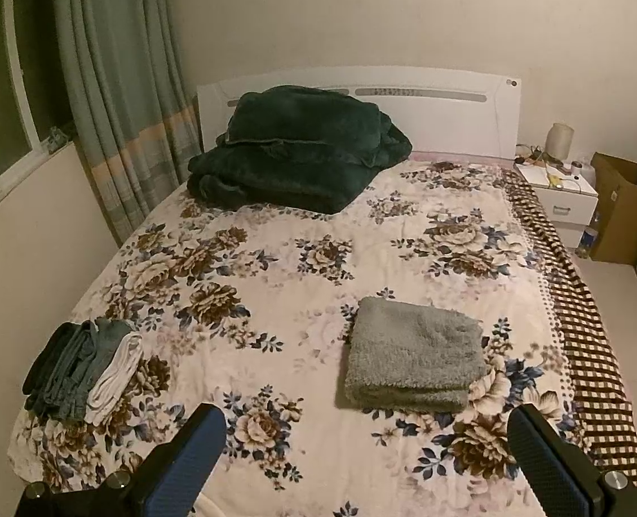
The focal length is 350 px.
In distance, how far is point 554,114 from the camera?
1.391m

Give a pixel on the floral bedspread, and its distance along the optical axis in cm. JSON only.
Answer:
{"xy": [306, 273], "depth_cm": 96.3}

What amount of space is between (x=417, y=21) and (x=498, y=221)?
1.043 m

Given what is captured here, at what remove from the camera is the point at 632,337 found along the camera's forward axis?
108.0 centimetres

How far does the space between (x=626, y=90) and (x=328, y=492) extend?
220.8 cm

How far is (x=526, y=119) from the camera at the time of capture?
1461mm

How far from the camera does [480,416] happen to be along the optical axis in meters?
0.572

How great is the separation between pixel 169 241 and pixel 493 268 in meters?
1.076

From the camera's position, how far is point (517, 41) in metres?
1.228

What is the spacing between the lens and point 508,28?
3.929 ft

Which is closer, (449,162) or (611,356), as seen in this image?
(611,356)

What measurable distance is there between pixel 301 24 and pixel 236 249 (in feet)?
3.868

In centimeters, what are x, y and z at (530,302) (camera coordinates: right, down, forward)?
(54.7, 10.1, 77.2)

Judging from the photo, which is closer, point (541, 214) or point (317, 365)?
point (317, 365)

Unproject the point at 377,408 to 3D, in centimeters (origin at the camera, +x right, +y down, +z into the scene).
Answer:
(11.3, 29.4, 62.5)

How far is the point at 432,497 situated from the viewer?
18.53 inches

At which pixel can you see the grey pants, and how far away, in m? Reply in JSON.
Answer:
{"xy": [106, 362], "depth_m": 0.725}

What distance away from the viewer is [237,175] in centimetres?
125.0

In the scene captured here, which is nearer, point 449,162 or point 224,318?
point 224,318
